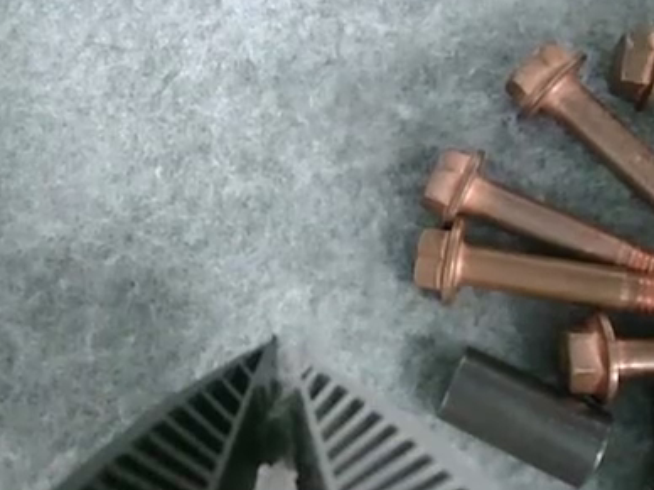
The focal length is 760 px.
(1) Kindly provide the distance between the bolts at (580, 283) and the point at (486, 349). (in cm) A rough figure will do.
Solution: 3
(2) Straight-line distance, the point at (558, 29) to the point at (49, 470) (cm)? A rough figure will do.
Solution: 17
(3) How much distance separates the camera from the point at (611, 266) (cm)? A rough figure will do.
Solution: 17
